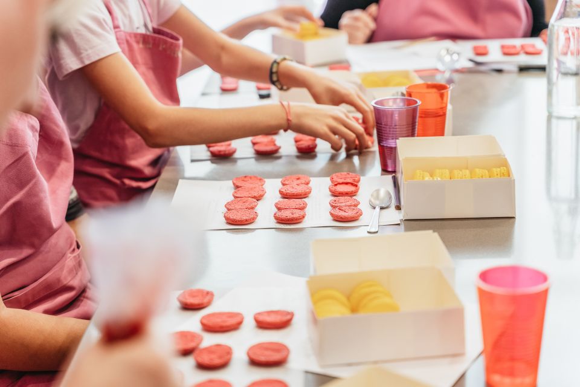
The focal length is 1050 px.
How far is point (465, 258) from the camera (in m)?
1.29
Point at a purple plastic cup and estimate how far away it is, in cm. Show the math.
Location: (394, 126)
Edges: (384, 170), (400, 97)
Span in pixels = √((400 − 384)² + (170 − 97)²) = 75 px
True span ≈ 11.2 cm
Depth = focal length × true span ÷ span in pixels = 1050 × 11.2 ÷ 75 = 156.8 cm
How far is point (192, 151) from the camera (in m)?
1.77
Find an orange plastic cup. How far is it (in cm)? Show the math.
Location: (431, 107)
Edges: (428, 82), (434, 135)
Span in pixels = √((434 − 428)² + (135 − 82)²) = 53 px
True span ≈ 8.3 cm
Depth = focal length × true span ÷ span in pixels = 1050 × 8.3 ÷ 53 = 164.4 cm
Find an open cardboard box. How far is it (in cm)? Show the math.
Location: (394, 329)
Edges: (310, 328), (462, 311)
Span in pixels = √((462 − 310)² + (328 − 311)²) = 153 px
True span ≈ 15.7 cm
Depth = focal length × true span ÷ span in pixels = 1050 × 15.7 ÷ 153 = 107.7 cm
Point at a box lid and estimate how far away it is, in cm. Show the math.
Location: (379, 252)
Edges: (312, 256), (446, 248)
Span in pixels = √((446 − 312)² + (256 − 248)²) = 134 px
True span ≈ 15.2 cm
Depth = focal length × true span ÷ span in pixels = 1050 × 15.2 ÷ 134 = 119.1 cm
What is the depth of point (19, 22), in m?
0.77
